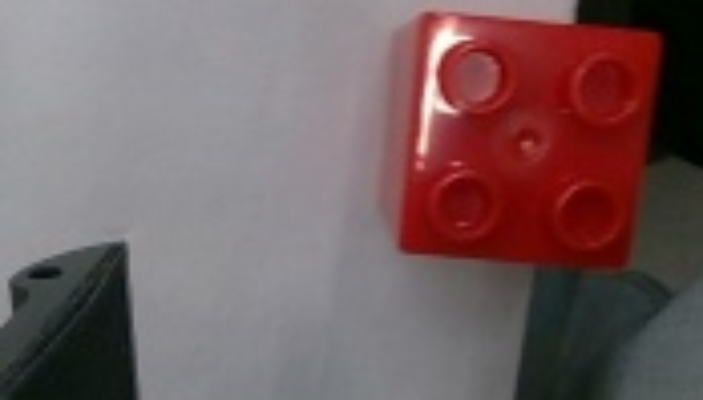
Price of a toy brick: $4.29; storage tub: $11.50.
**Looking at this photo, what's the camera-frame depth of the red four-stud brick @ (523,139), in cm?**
11

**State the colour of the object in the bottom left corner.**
Black or dark grey

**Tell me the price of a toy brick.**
$4.29

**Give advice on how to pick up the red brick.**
Grip it firmly by two opposite flat sides, taking care not to knock it over the nearby edge.

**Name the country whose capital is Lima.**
Lima is the capital of Peru.

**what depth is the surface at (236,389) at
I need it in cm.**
16

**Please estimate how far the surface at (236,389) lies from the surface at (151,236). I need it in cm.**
3

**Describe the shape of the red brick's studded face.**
Roughly square

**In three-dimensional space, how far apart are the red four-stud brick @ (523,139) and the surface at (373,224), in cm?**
5

